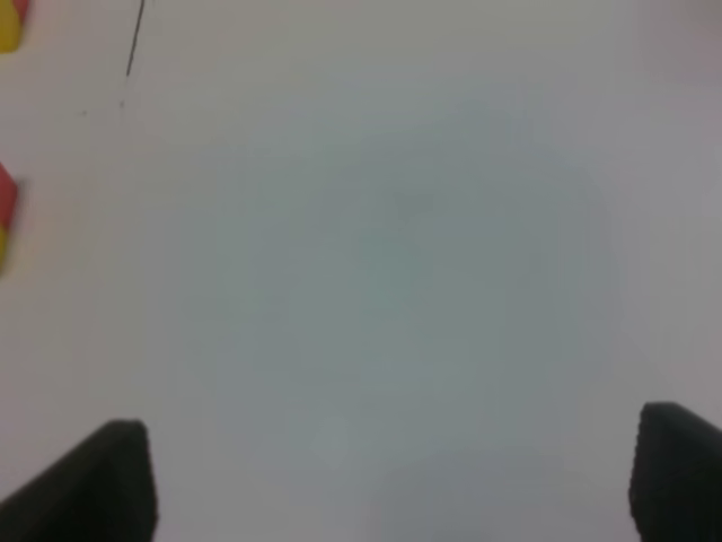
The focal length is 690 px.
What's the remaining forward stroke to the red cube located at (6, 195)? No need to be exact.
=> 35 cm
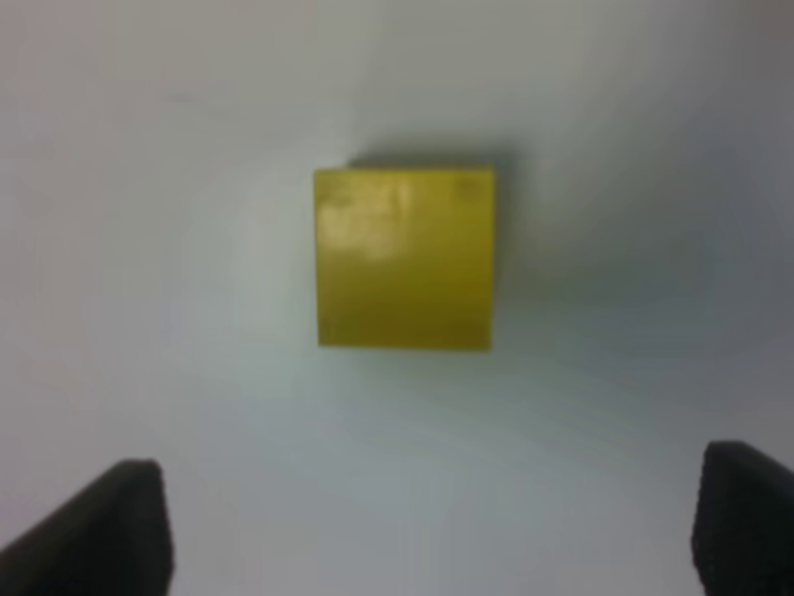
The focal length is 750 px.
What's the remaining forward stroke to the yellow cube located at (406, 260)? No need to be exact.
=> 6 cm
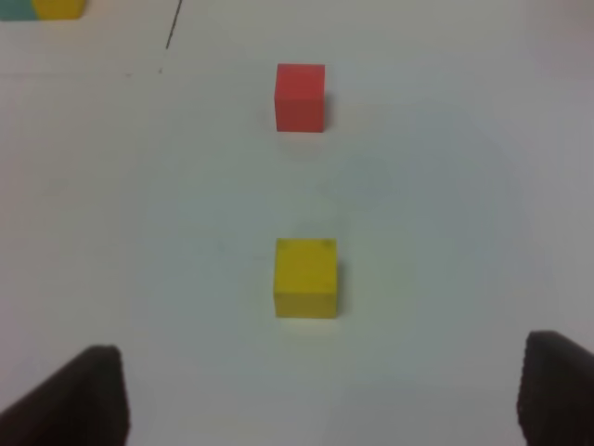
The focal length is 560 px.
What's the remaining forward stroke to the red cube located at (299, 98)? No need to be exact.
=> 35 cm
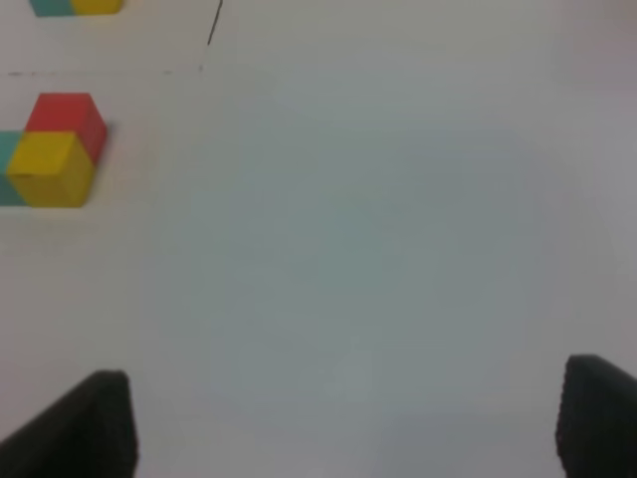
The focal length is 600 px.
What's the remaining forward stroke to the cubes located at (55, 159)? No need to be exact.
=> 32 cm
